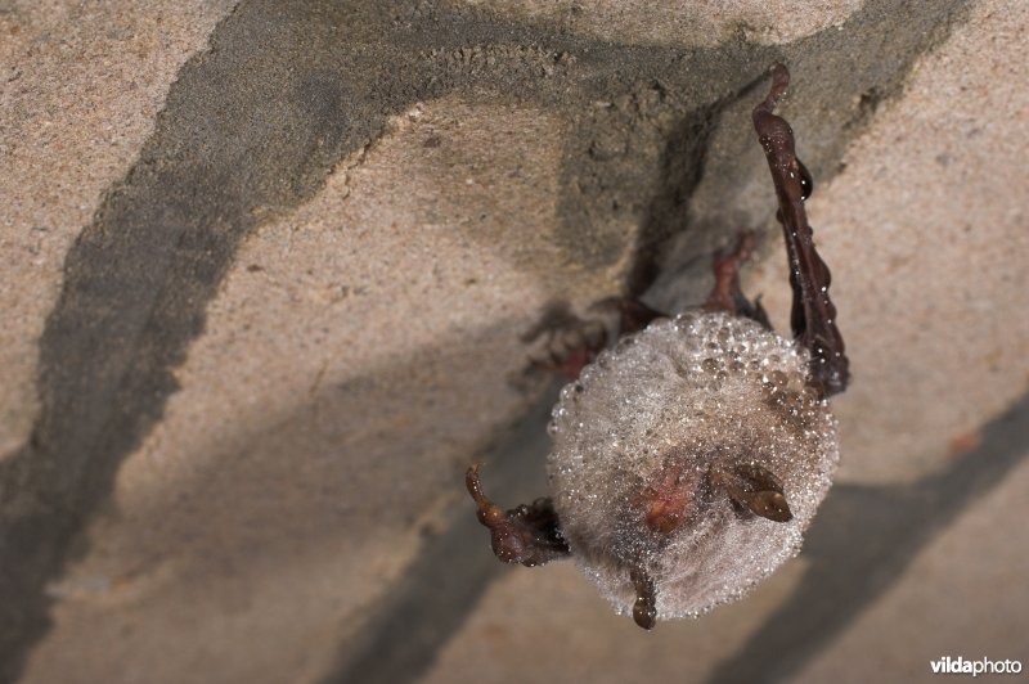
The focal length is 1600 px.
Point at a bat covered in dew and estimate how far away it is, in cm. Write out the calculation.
Position in the image: (693, 430)
Edges: (601, 592), (786, 71)
Size in the image = √((786 − 601)² + (592 − 71)²) = 553 px
Physical size ≈ 5.7 cm
Distance from the camera = focal length × physical size ÷ size in the image = 1600 × 5.7 ÷ 553 = 16.5 cm
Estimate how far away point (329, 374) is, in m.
0.196
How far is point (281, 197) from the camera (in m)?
0.169
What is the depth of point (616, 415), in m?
0.164
